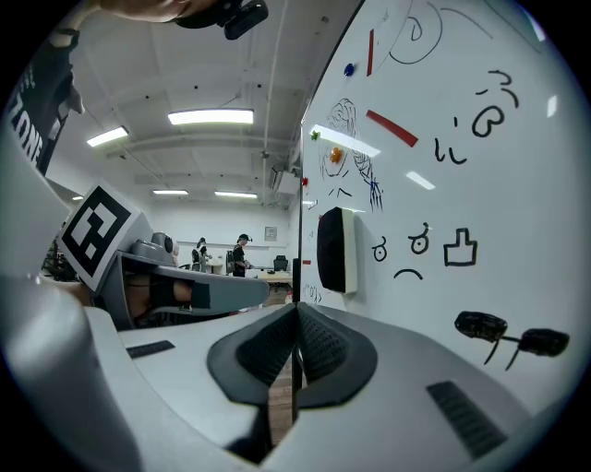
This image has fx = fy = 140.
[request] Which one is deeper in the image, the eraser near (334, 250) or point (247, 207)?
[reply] point (247, 207)
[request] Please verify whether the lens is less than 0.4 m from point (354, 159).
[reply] yes
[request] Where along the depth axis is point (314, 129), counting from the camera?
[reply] about 0.362 m
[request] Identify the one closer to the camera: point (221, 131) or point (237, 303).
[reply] point (237, 303)
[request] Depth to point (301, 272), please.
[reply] about 0.402 m
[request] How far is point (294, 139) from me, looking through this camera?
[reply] about 2.306 m
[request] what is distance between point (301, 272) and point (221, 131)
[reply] about 3.071 m
